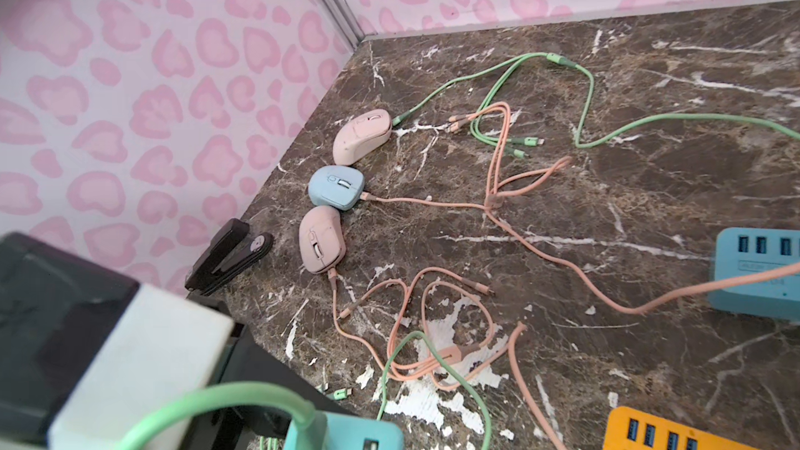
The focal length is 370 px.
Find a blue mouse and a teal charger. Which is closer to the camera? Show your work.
Blue mouse: pixel (336, 184), depth ≈ 52.9 cm
Teal charger: pixel (365, 443), depth ≈ 12.6 cm
Comparison: 12.6 < 52.9
Answer: teal charger
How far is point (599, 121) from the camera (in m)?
0.403
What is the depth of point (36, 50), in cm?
49.8
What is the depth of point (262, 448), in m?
0.404
